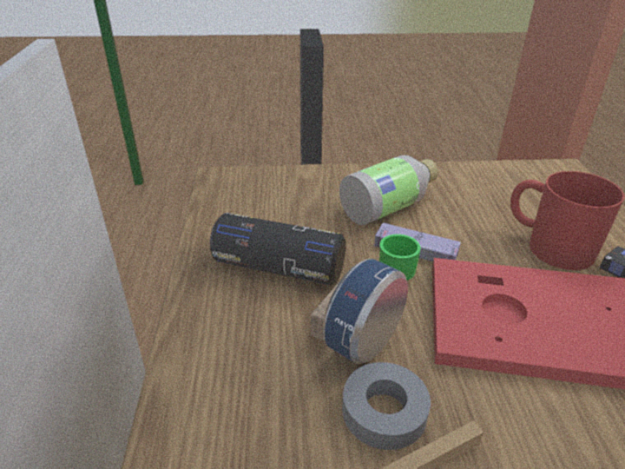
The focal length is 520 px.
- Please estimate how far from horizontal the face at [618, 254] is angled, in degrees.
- roughly 0 deg
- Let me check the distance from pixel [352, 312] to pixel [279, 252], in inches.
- roughly 5 inches
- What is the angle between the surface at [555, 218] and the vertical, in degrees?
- roughly 1 deg
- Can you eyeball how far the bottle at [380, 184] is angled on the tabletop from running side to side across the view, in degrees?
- roughly 37 deg
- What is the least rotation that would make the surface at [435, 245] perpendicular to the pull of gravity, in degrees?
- roughly 1 deg
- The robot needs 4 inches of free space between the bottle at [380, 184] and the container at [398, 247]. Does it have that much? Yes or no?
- no
